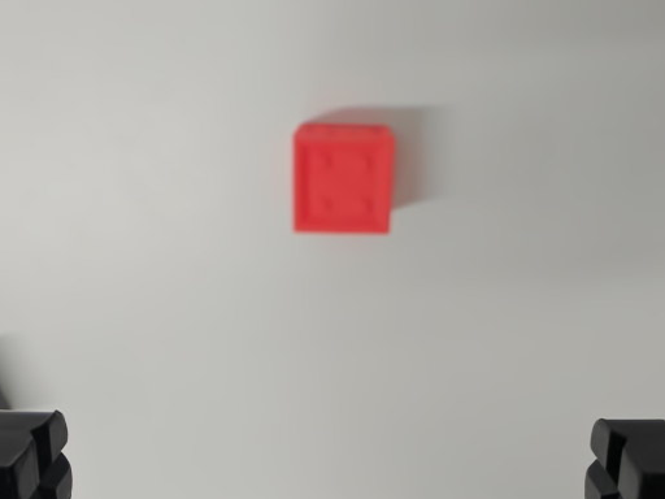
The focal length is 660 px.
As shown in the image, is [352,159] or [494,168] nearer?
[352,159]

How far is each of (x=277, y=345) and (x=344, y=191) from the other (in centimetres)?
13.1

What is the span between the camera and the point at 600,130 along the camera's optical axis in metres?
0.40

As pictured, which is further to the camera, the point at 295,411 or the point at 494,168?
the point at 295,411

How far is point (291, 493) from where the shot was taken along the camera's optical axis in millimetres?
469

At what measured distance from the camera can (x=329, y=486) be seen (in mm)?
467

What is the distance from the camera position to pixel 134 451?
462 millimetres

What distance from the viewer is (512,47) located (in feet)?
1.26

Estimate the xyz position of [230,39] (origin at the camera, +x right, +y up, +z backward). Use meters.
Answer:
(-0.059, 0.122, -0.387)

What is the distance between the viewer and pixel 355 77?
39.1 cm

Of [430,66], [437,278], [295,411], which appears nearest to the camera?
[430,66]

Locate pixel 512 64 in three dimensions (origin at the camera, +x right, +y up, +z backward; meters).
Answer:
(0.105, 0.108, -0.387)

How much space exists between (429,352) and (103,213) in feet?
0.75

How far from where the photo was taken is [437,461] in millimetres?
460

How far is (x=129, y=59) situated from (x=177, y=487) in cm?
29.2

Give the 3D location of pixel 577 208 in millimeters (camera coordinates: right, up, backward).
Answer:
(152, 25, -409)

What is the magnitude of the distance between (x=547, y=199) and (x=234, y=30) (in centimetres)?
21.4

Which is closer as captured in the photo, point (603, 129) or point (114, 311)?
point (603, 129)

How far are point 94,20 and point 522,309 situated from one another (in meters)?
0.32

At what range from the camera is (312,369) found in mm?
442

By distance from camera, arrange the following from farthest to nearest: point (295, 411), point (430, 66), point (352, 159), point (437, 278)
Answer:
point (295, 411) → point (437, 278) → point (430, 66) → point (352, 159)

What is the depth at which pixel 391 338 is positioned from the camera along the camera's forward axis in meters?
0.43

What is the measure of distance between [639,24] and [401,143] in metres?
0.15
